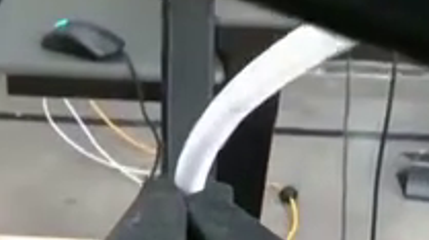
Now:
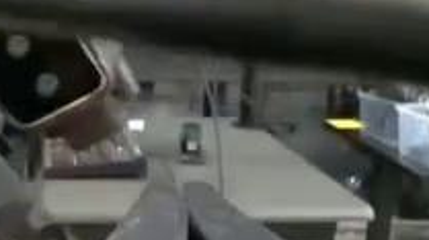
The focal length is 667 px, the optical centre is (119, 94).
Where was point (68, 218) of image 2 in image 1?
[234, 23]
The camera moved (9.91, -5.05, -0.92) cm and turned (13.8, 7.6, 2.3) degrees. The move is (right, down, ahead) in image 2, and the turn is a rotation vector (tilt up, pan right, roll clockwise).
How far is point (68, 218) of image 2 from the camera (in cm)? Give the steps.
In image 1: (234, 23)
Lens distortion: small
With the camera's turn undone = (234, 23) rotated by (-13.8, -7.6, -2.3) degrees = (145, 182)
Disparity in x = 145 - 68 = 77 px
Pixels from centre = 145 - 119 = 26 px
Depth = (focal length * move right - pixels from centre * move ahead) / disparity = (667 * 9.91 - 26 * (-0.92)) / 77 = (6609.97 - (-23.92)) / 77 = 6633.89 / 77 = 86.2 cm
